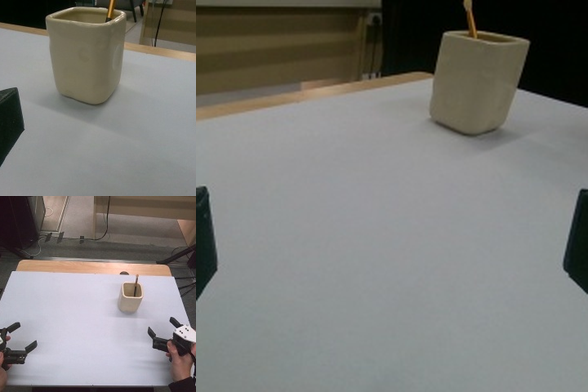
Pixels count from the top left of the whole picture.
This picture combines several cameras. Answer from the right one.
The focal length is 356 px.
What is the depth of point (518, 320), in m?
0.21
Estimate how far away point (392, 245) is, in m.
0.26
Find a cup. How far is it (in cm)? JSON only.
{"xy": [479, 79], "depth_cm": 39.6}
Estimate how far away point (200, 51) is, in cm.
147.2
